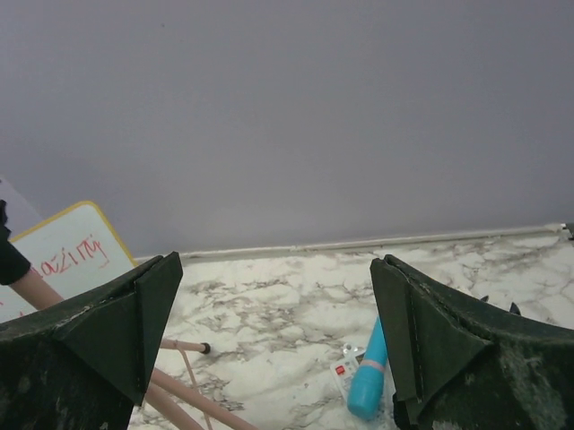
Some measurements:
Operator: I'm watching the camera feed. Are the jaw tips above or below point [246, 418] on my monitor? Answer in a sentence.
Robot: The jaw tips appear above point [246, 418] in the photo.
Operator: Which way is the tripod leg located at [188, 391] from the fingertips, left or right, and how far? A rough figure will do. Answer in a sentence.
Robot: Measured sideways from the fingers, the position of the tripod leg located at [188, 391] is 10cm left.
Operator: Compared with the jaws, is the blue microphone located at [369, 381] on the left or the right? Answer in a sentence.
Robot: To line up with the blue microphone located at [369, 381], the gripper must shift right.
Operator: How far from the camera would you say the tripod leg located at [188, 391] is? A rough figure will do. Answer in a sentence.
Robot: The tripod leg located at [188, 391] has a depth from the camera of 36cm.
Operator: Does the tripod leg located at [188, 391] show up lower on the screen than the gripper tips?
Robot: Yes.
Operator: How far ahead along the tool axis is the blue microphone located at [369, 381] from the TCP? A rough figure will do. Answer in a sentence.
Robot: In the gripper's forward direction, the gap from the tips to the blue microphone located at [369, 381] measures 6cm.
